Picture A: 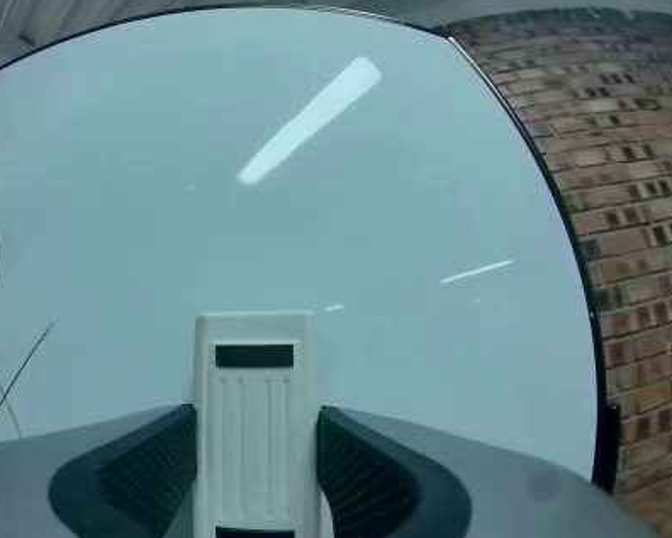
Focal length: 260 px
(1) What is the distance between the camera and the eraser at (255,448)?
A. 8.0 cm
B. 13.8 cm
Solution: A
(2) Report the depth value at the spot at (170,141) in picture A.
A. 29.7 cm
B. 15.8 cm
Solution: B
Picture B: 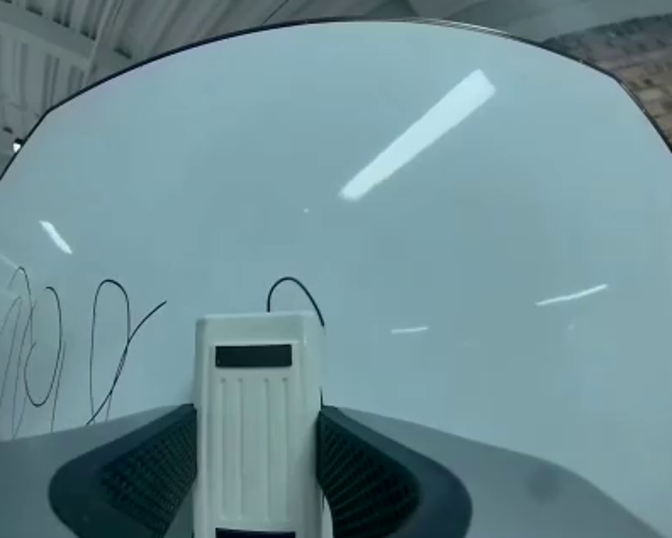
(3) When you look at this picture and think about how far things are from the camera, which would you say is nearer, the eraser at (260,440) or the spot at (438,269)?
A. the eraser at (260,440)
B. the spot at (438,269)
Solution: A
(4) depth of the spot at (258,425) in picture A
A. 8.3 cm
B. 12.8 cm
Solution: A
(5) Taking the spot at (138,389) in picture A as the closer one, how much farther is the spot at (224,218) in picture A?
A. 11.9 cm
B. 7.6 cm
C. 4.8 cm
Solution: C
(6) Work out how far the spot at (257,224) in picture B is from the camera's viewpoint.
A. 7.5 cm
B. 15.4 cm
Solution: B
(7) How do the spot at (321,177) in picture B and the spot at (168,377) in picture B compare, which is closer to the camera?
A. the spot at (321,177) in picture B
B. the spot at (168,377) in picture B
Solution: B
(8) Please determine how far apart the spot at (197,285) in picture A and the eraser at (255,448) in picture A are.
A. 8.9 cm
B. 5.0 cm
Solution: A
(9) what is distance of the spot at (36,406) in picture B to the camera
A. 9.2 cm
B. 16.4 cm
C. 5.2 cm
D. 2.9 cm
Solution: A
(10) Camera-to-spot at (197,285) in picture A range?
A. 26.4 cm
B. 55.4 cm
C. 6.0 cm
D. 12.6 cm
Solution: D
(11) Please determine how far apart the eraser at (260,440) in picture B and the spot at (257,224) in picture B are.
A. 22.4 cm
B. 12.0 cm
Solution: B
